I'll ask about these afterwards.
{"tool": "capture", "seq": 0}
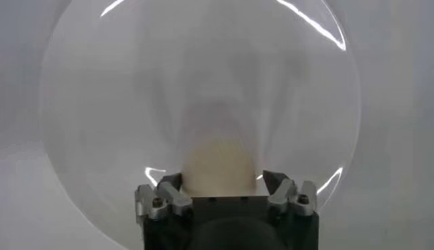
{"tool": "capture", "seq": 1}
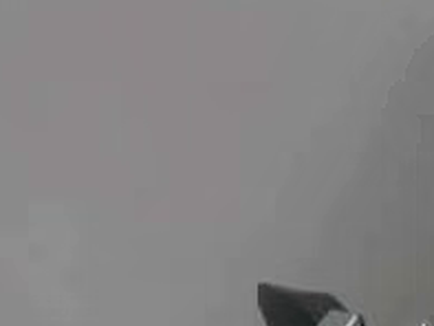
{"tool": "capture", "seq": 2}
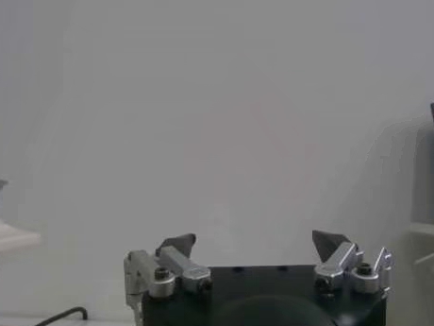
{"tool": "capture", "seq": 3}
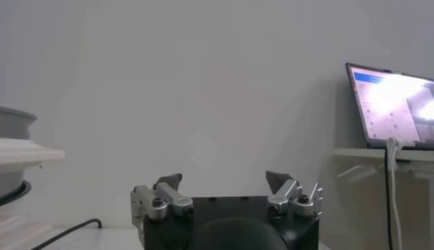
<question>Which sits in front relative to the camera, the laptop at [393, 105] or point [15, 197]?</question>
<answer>Should be point [15, 197].</answer>
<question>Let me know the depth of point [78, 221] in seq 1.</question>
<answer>Point [78, 221] in seq 1 sits about 57.1cm away.</answer>
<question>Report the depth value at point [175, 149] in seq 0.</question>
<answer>Looks like 23.8cm.</answer>
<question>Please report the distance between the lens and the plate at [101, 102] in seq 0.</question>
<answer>About 22.8cm from the camera.</answer>
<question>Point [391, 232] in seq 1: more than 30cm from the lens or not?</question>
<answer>Yes.</answer>
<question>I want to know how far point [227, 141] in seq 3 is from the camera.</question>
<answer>Maybe 57.9cm.</answer>
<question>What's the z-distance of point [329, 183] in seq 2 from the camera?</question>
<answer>Roughly 59.2cm from the viewpoint.</answer>
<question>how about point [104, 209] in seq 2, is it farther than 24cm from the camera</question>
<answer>Yes.</answer>
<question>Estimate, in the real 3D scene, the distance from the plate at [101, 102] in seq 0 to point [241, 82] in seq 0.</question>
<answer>Around 14.7cm, point to point.</answer>
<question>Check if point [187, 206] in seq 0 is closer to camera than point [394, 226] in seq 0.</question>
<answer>Yes.</answer>
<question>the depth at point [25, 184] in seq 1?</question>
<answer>The depth is 55.9cm.</answer>
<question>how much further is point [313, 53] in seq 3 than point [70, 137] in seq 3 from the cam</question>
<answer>The gap is 13.5cm.</answer>
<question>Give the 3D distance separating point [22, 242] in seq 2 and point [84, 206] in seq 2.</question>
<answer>That's roughly 38.2cm.</answer>
